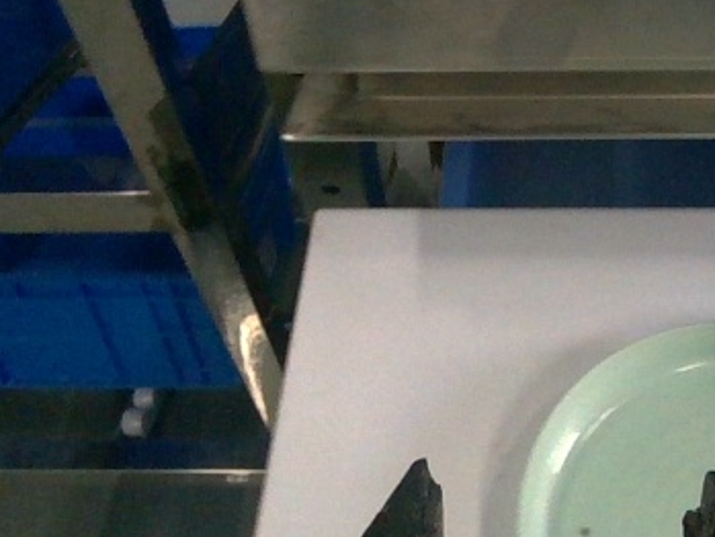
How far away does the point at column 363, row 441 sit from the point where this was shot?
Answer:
Looks like 13.3in.
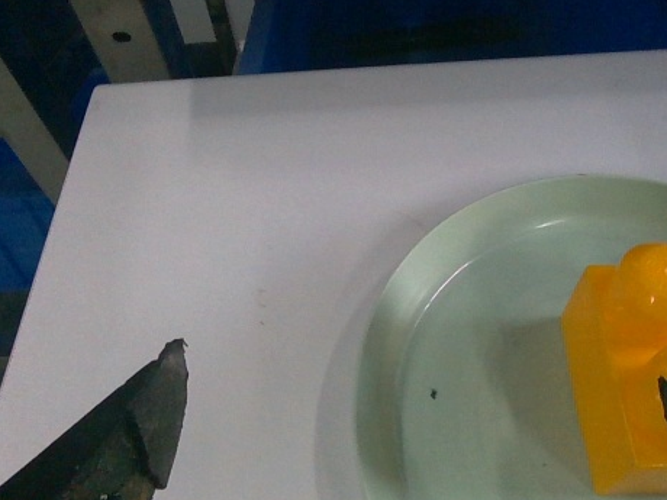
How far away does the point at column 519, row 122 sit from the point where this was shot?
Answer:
Looks like 11.0in.
